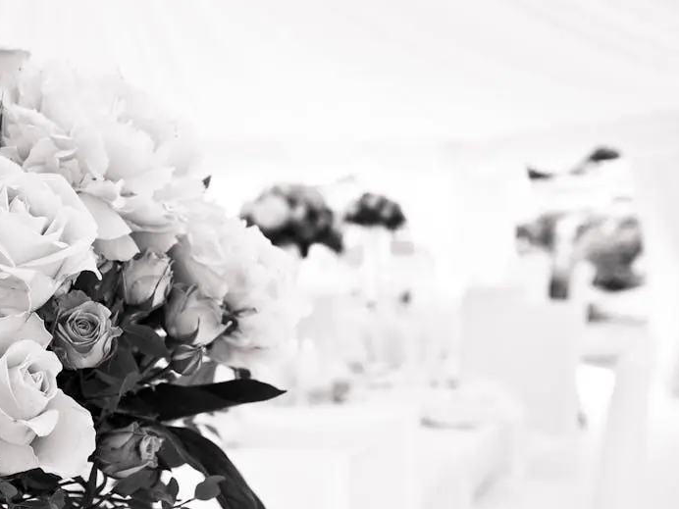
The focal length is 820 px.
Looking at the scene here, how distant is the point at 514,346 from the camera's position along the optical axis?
159 inches

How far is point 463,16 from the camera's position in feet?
15.0

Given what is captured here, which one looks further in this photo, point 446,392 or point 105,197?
point 446,392

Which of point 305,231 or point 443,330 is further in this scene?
point 305,231

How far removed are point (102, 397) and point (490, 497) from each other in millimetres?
2554

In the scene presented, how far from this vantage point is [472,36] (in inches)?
190

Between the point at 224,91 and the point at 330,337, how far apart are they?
140 inches

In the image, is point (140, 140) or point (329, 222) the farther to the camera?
point (329, 222)

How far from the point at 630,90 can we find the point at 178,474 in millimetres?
5176

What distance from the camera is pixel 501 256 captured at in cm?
802

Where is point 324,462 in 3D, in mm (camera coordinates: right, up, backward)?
(-21, -272, -1087)

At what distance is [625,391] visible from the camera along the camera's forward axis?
259 centimetres

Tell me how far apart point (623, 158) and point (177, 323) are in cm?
677

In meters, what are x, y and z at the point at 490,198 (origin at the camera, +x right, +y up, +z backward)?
(1.46, 0.55, -8.12)

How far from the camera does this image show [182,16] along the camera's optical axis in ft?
17.6

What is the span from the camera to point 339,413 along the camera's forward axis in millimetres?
1658

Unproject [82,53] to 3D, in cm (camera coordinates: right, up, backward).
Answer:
(-186, 146, -573)

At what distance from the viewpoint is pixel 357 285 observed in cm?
542

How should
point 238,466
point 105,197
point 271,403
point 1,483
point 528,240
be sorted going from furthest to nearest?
1. point 528,240
2. point 271,403
3. point 238,466
4. point 105,197
5. point 1,483

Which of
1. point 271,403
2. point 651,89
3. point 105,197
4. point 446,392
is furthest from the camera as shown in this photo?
point 651,89

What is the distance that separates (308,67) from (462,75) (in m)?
1.13

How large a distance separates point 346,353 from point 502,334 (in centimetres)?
100

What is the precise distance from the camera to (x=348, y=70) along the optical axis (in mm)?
5869
